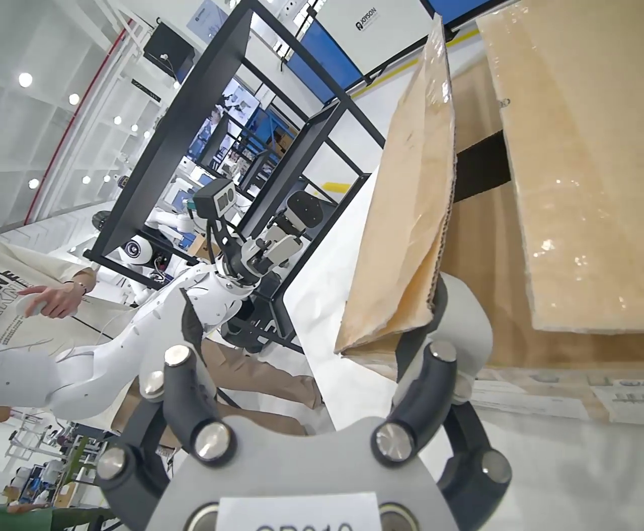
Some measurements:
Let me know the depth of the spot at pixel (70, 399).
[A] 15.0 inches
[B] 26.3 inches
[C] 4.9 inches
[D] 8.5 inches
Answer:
[A]
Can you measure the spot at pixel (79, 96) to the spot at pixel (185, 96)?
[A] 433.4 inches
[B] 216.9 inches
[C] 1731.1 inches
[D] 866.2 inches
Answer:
[B]
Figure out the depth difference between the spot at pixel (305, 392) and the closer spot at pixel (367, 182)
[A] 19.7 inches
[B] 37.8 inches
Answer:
[A]
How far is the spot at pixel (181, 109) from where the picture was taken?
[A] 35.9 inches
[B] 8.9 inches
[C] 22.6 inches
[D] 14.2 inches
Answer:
[C]
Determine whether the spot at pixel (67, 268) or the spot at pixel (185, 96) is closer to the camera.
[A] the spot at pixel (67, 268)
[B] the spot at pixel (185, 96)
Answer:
[B]
